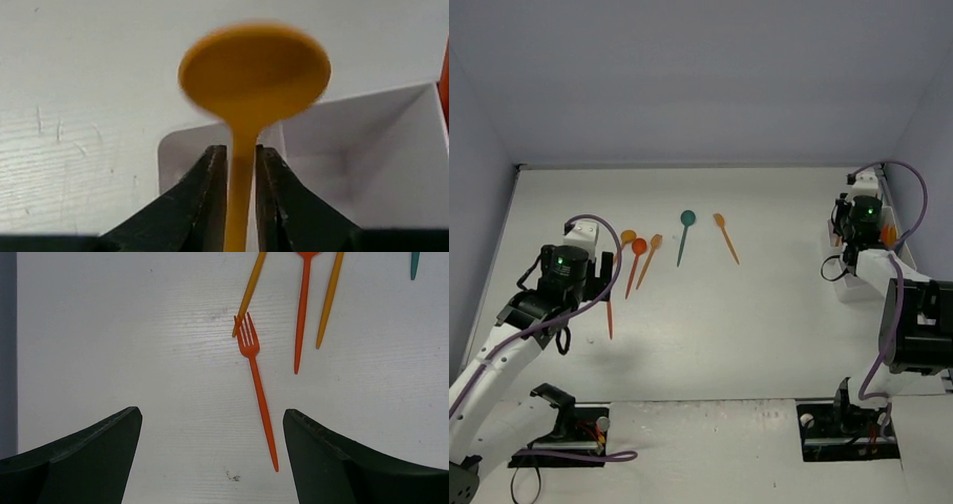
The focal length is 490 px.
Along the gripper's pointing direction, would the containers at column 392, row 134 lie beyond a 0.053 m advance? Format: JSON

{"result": false}

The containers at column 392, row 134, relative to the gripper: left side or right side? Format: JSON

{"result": "right"}

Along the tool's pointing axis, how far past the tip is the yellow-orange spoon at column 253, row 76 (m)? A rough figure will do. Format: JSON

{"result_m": 0.01}

